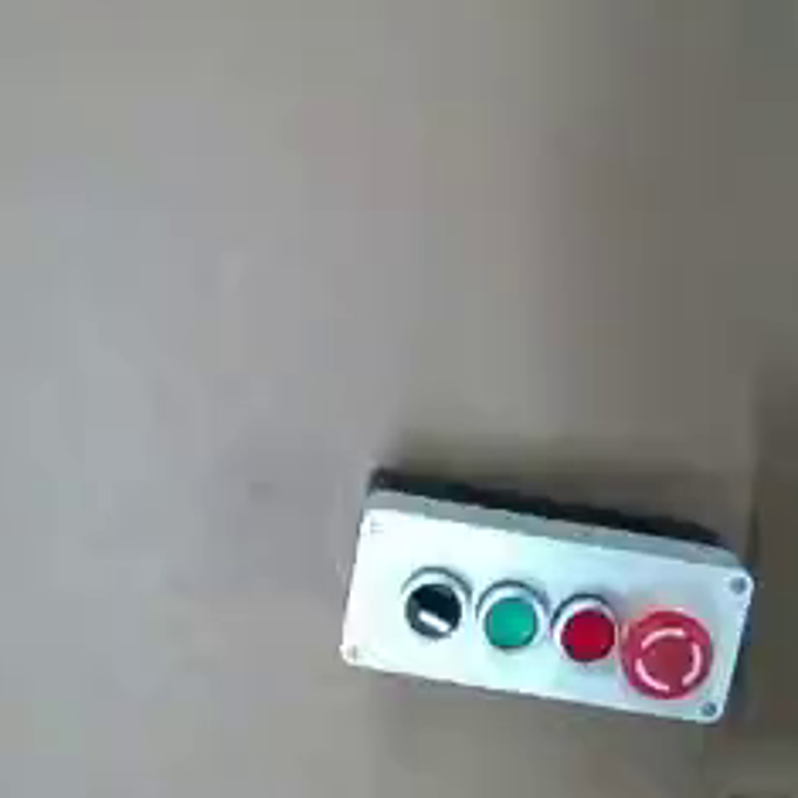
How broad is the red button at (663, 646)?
3.7 cm.
